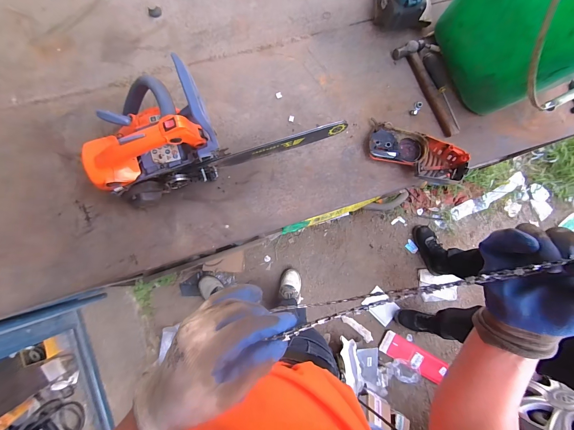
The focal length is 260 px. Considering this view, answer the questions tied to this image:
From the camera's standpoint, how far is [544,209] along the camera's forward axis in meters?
1.652

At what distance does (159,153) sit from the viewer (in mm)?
474

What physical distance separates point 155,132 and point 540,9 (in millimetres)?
643

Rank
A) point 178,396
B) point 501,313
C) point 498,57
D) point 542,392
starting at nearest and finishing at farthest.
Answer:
point 178,396, point 501,313, point 498,57, point 542,392

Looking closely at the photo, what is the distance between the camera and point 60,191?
54.7cm

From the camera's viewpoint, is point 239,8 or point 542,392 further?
point 542,392

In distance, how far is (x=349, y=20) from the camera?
63.3 cm

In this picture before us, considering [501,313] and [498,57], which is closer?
[501,313]

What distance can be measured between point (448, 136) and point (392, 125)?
0.142 metres

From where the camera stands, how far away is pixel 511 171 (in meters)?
1.565

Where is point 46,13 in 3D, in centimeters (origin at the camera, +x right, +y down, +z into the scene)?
(-53.2, -44.5, 57.7)

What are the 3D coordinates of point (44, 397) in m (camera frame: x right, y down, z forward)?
(-1.068, 0.805, 1.150)

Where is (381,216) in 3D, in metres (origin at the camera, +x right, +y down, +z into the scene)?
(0.524, 0.010, 1.456)

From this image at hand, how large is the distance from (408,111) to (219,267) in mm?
1058

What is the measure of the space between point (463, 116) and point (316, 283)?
1.005m

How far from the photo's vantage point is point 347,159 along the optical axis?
1.968 feet

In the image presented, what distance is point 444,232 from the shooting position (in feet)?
4.929

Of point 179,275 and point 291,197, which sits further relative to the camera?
point 179,275

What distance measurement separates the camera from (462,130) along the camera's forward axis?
0.640 m

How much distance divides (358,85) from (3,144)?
78.0 centimetres

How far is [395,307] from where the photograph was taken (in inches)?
55.10

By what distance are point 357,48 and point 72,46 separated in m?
0.646

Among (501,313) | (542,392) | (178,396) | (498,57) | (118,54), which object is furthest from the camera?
(542,392)
